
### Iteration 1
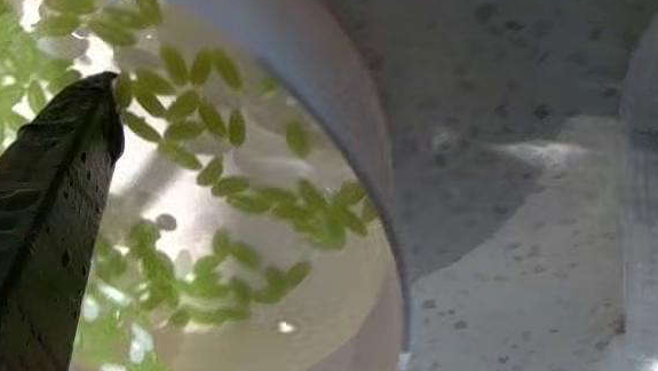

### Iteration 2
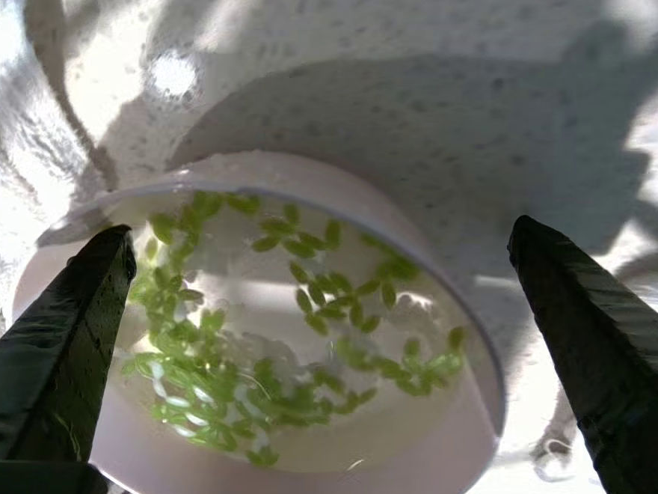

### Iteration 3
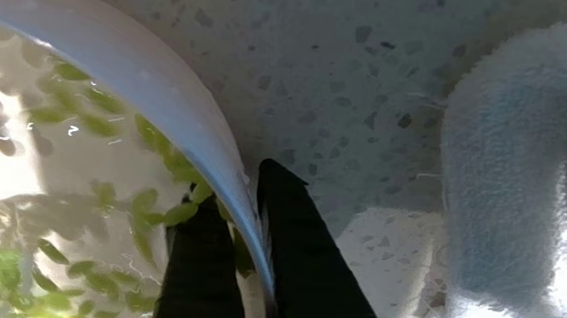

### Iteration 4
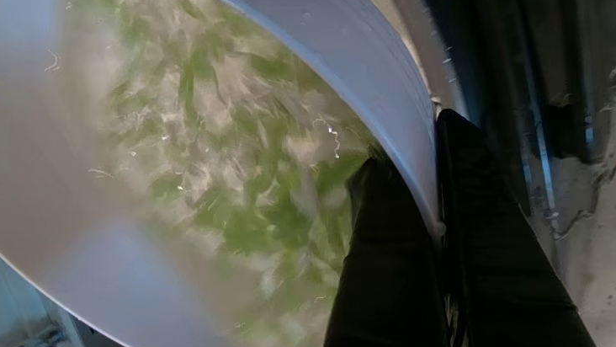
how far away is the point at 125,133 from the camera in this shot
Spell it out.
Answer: Sixteen centimetres.
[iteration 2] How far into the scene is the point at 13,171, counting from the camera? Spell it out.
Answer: Twelve centimetres.
